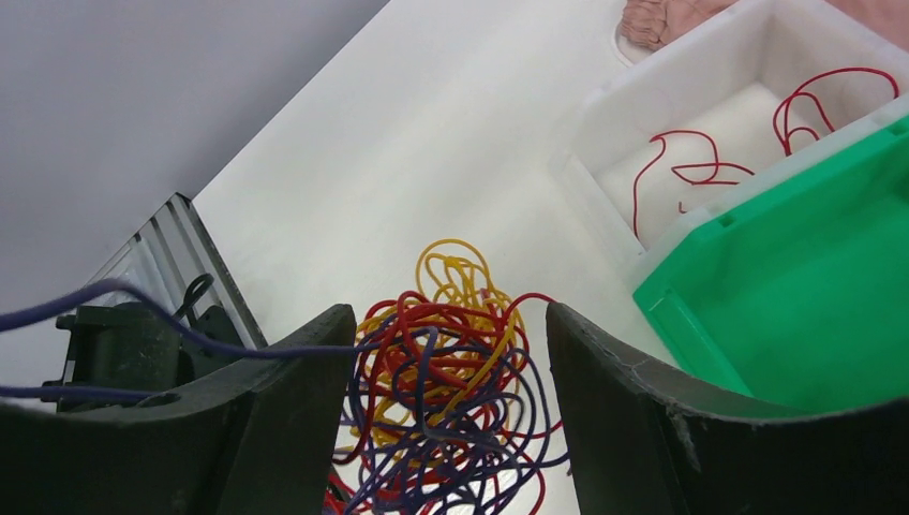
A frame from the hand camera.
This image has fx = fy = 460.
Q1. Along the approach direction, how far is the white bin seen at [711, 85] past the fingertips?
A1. Something like 22.7 centimetres.

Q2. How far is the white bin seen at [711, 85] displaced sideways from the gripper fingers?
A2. Approximately 18.9 centimetres right.

